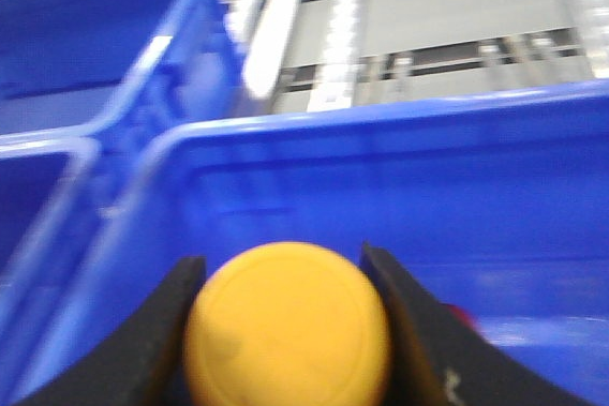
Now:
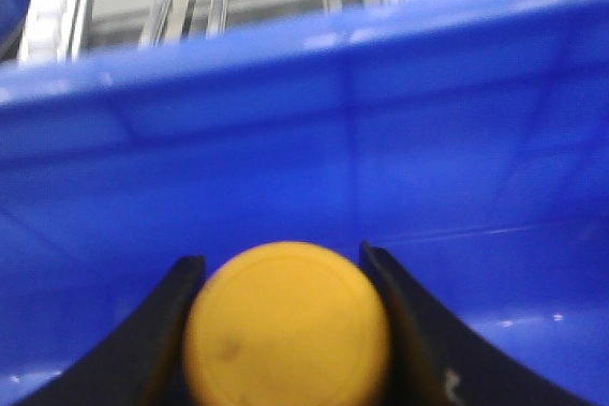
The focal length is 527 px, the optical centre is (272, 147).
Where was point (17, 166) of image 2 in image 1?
[403, 159]
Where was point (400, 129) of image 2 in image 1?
out of view
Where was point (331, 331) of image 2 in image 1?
moved
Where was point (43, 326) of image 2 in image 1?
hidden
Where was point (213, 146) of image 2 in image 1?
[522, 155]
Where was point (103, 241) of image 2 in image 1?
[416, 226]
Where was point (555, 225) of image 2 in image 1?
out of view
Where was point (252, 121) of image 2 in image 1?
[552, 139]
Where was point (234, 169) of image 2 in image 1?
[527, 175]
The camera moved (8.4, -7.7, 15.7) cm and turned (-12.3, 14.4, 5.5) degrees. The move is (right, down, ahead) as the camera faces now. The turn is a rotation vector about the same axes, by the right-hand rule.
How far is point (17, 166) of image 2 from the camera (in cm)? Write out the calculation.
Match in image 1: (403, 159)
Lens distortion: small
Corrected for the turn = (403, 159) rotated by (12.3, -14.4, -5.5) degrees = (264, 39)
Disparity in x = 264 − 17 = 247 px
Pixels from centre = 264 − 272 = -8 px
Depth = (focal length × move right − pixels from centre × move ahead) / disparity = (527 × 8.4 − (-8) × 15.7) / 247 = (4426.8 − (-125.6)) / 247 = 4552.4 / 247 = 18.4 cm
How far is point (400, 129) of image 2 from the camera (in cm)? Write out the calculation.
Match in image 1: out of view, so can't triangulate
Estimated depth ≈ 18.8 cm
